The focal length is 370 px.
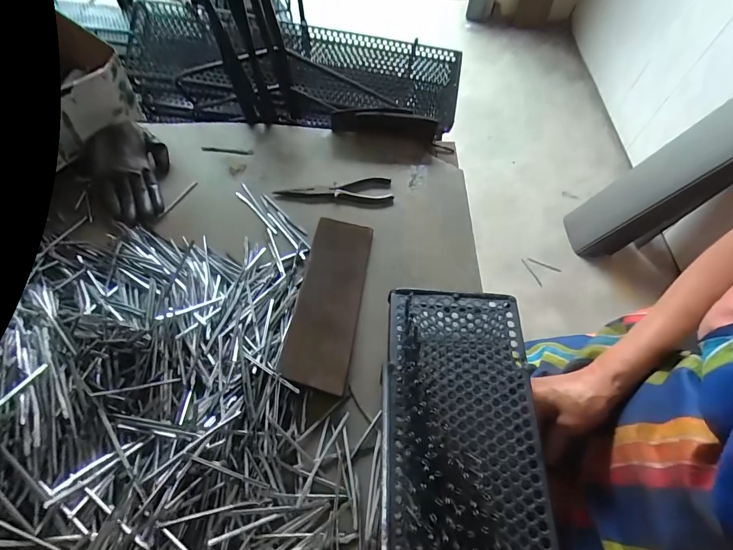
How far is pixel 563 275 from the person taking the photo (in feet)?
3.767

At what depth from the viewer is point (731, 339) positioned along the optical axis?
25.4 centimetres

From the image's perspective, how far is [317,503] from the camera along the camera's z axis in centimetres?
39.1

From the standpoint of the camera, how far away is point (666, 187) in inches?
39.72

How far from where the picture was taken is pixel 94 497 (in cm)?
34.0

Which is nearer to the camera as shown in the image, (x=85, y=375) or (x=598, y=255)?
(x=85, y=375)

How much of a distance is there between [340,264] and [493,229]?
0.934m

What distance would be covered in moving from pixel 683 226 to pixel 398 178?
3.216ft

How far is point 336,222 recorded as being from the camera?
22.14 inches

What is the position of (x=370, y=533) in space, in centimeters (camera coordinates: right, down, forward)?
(0.4, 26.3, 37.8)

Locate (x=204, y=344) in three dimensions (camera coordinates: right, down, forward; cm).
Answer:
(-20.2, 8.6, 46.1)

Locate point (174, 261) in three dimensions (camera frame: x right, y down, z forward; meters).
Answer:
(-0.277, -0.020, 0.536)

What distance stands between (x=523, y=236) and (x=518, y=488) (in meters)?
1.142

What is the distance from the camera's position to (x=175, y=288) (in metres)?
0.502

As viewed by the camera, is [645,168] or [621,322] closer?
[621,322]

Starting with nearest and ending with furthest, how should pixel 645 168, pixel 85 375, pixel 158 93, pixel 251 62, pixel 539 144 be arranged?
pixel 85 375 < pixel 251 62 < pixel 158 93 < pixel 645 168 < pixel 539 144

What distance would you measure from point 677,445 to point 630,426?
0.070 meters

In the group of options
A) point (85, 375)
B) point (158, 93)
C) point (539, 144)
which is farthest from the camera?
point (539, 144)

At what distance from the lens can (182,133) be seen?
0.642m

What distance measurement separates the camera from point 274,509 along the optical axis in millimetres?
380

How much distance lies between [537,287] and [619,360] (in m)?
0.760

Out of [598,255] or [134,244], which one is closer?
[134,244]

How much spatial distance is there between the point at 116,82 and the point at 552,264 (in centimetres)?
118.3
